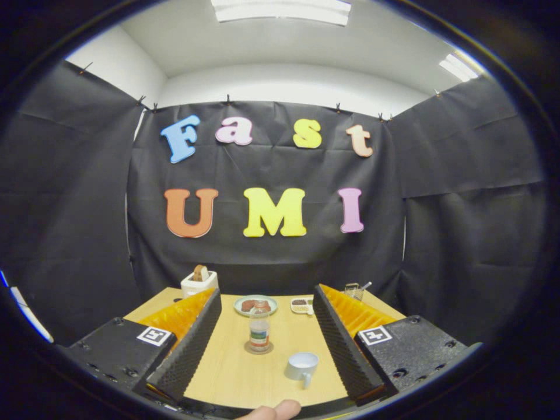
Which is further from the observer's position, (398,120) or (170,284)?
(398,120)

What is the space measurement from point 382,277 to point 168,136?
179.4cm

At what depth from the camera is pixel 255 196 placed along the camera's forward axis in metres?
1.05

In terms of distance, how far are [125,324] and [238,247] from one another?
95.4 cm

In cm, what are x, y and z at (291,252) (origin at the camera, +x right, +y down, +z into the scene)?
(6.7, 26.7, 101.9)

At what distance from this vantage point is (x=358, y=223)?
3.639 ft

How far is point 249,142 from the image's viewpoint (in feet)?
3.60

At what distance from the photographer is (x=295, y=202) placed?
3.542 feet

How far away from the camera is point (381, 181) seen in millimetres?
1184

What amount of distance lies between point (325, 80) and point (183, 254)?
6.496ft

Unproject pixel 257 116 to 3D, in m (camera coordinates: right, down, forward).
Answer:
(-0.138, -0.722, 1.133)

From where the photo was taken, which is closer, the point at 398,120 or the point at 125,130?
the point at 125,130

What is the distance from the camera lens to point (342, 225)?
1091mm

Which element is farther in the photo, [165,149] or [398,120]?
[398,120]

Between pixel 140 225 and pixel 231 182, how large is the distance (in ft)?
2.04

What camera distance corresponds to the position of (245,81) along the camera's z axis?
1.27 meters

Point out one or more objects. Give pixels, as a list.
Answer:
- light wooden table (250,373)
- white ceiling (296,41)

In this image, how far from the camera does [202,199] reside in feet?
3.28
